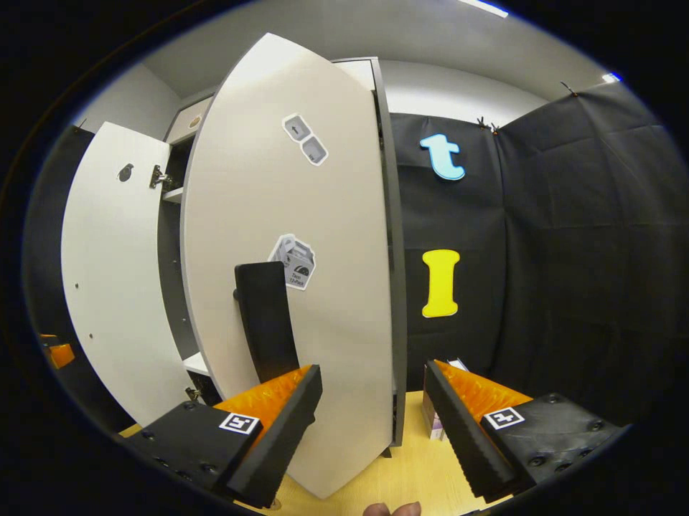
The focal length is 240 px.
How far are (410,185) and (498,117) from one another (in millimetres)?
889

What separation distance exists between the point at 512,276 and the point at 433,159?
0.707 metres

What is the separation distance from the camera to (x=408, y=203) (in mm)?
907

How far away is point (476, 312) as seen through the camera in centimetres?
90.0

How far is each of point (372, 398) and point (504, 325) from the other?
91.2 centimetres

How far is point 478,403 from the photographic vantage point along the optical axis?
7.1 cm

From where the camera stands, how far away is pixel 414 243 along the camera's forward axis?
0.909 meters

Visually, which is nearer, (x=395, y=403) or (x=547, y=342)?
(x=395, y=403)

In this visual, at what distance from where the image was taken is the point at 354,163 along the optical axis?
29.5 cm

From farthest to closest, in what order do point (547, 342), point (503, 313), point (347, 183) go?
point (503, 313), point (547, 342), point (347, 183)

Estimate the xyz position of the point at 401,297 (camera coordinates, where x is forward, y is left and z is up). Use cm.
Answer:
(30.5, -7.8, -6.3)

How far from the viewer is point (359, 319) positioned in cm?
30.5

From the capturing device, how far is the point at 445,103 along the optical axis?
928 mm

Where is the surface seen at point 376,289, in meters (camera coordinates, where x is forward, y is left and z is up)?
(0.306, -0.043, -0.048)

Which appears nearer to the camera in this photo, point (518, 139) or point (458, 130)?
point (518, 139)

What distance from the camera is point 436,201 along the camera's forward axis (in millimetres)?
898

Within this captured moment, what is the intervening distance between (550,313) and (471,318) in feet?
1.252

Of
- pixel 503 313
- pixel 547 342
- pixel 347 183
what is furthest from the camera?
pixel 503 313

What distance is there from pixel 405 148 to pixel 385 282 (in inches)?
34.28

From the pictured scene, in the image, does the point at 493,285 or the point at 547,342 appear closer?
the point at 547,342

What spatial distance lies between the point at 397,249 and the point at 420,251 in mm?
652

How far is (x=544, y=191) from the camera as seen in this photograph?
2.039 ft

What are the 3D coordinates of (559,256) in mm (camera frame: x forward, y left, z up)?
(578, -798, 12)
